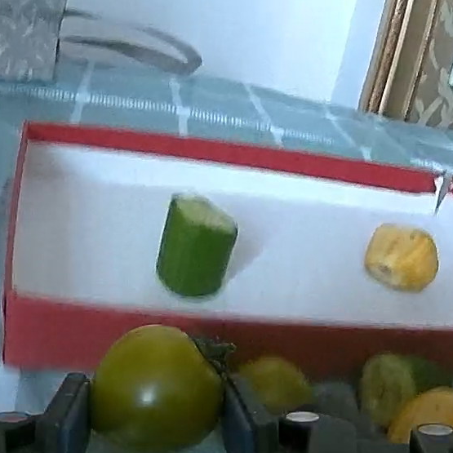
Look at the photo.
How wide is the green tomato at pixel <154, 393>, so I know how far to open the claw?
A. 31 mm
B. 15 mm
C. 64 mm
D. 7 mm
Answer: A. 31 mm
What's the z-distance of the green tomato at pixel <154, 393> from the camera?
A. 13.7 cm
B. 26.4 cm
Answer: A. 13.7 cm
